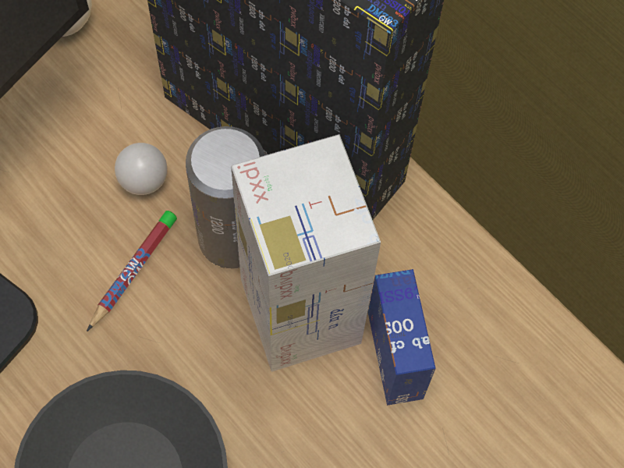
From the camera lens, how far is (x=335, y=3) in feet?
2.200

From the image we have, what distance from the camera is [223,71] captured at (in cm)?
84.5

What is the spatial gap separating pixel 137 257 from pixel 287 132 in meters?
0.150

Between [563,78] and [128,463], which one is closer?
[128,463]

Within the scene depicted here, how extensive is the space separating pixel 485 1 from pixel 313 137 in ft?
1.895

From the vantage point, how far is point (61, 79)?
3.169 feet

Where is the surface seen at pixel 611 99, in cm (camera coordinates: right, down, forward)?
(31.7, -14.2, 127.0)

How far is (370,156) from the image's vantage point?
794 millimetres

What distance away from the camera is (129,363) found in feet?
2.868

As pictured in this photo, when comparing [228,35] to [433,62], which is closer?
[228,35]

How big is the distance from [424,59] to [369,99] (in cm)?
5.1

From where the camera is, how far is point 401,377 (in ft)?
2.636

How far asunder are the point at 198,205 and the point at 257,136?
105 millimetres

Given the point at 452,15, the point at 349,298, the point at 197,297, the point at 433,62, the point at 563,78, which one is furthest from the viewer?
the point at 433,62

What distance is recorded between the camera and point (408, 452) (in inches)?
33.58

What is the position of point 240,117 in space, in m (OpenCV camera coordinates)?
(-0.053, -0.086, 0.889)

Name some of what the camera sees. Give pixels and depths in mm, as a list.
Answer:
- ball [140,168]: 894 mm
- can [218,189]: 783 mm

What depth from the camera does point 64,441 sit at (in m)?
0.841
